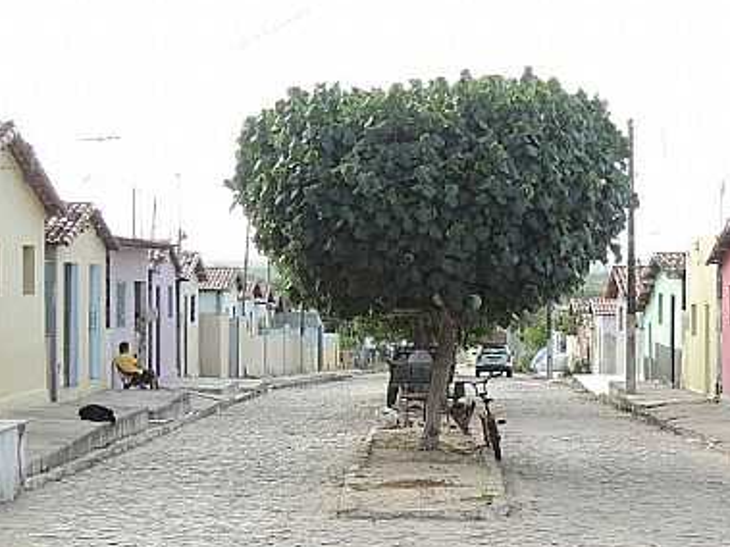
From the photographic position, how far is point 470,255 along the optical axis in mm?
19979

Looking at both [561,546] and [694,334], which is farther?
[694,334]

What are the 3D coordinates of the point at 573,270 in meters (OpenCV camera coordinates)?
(2.28, -0.03, 20.77)

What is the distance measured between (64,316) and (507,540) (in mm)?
23973

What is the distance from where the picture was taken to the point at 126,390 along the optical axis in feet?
130

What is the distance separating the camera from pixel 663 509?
54.5 feet

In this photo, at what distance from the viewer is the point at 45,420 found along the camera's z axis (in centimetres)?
2805

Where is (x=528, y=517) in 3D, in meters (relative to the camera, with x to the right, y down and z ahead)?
(1.36, 2.03, 15.73)

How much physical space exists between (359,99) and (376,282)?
2009 millimetres

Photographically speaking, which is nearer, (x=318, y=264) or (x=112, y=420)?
(x=318, y=264)

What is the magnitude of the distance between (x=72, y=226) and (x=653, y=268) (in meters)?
23.7

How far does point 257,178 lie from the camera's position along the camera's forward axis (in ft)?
68.3

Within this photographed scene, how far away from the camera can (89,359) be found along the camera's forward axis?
3898 cm

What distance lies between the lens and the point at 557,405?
42459mm

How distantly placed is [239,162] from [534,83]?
3.44 meters

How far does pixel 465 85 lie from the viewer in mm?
20289

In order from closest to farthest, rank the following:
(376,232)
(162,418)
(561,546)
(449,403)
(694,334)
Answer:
(561,546) < (376,232) < (449,403) < (162,418) < (694,334)

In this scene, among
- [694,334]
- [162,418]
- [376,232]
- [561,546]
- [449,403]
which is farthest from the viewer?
[694,334]

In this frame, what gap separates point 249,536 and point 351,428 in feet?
54.6

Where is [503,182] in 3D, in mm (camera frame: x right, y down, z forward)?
(1435, -946, 19683)

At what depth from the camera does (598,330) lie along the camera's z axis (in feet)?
235

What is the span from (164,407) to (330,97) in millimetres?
14526

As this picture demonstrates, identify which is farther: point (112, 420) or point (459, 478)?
point (112, 420)
